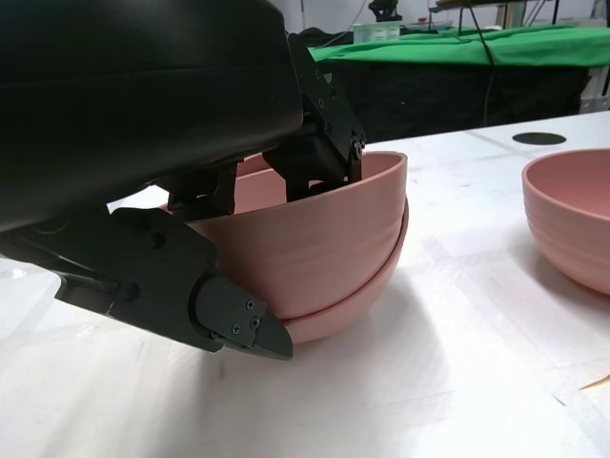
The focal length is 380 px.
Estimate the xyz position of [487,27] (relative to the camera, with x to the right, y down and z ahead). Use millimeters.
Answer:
(573, -653, 1210)

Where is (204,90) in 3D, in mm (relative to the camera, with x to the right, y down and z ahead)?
(-19, -25, 68)

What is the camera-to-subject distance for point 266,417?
0.529 ft

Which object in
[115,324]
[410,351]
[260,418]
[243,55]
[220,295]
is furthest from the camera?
[115,324]

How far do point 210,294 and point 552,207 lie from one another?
0.173m

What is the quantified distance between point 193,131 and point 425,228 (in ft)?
0.838

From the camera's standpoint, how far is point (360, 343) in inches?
7.66

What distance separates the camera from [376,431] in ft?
0.493

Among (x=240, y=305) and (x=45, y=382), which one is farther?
(x=45, y=382)

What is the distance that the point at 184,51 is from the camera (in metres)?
0.065

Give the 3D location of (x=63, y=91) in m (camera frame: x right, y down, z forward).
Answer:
(-0.034, -0.019, 0.052)

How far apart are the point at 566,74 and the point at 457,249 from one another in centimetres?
86.1

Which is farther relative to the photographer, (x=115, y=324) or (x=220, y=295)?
(x=115, y=324)

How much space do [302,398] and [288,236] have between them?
85mm

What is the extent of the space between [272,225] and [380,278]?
0.059 meters

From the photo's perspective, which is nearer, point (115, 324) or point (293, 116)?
point (293, 116)

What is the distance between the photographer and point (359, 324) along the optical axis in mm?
207

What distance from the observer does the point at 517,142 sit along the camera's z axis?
0.467 m

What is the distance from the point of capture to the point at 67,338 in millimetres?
223

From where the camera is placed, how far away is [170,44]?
0.063 m

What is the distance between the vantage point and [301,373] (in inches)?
7.12

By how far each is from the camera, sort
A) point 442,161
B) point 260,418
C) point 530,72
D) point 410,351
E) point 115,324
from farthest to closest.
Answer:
point 530,72, point 442,161, point 115,324, point 410,351, point 260,418

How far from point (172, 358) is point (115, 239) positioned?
0.139 meters
